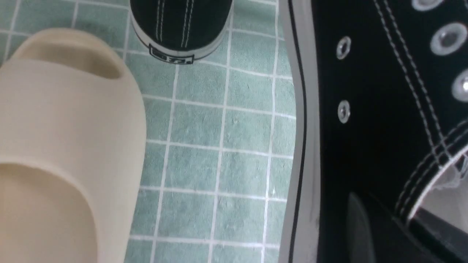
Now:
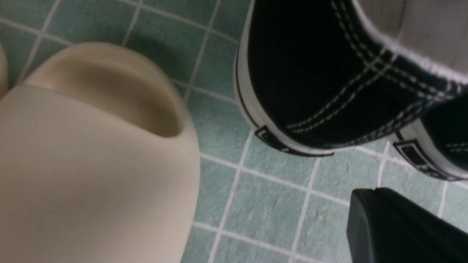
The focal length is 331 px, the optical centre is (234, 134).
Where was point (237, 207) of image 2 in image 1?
[177, 126]
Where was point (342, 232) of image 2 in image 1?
[252, 129]
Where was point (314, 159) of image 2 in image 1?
[224, 85]
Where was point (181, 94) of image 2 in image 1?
[120, 56]
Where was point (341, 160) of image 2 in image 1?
[243, 83]
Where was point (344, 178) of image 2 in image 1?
[247, 94]
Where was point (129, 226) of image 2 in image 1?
[99, 129]
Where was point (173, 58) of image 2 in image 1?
[109, 33]
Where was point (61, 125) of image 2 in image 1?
[42, 77]
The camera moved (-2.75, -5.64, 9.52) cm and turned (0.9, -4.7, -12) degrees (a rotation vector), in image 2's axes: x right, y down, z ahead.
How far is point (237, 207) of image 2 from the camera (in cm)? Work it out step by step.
Same point in image 1: (177, 126)
Lens distortion: small
With the camera's turn undone = (177, 126) rotated by (-0.9, 4.7, 12) degrees = (207, 122)
Shift in y = 122 - 207 = -85 px
Pixels from centre = 122 - 134 = -12 px
Depth = (focal length * move down - pixels from centre * move ahead) / shift = (331 * (-5.64) - (-12) * 9.52) / (-85) = (-1866.84 - (-114.24)) / (-85) = -1752.6 / (-85) = 20.6 cm
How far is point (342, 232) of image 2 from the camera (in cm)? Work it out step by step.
Same point in image 1: (252, 129)
Lens distortion: small
With the camera's turn undone = (252, 129) rotated by (-0.9, 4.7, 12) degrees = (279, 141)
Shift in y = 141 - 232 = -91 px
Pixels from centre = 141 - 134 = 7 px
Depth = (focal length * move down - pixels from centre * move ahead) / shift = (331 * (-5.64) - 7 * 9.52) / (-91) = (-1866.84 - 66.64) / (-91) = -1933.48 / (-91) = 21.2 cm
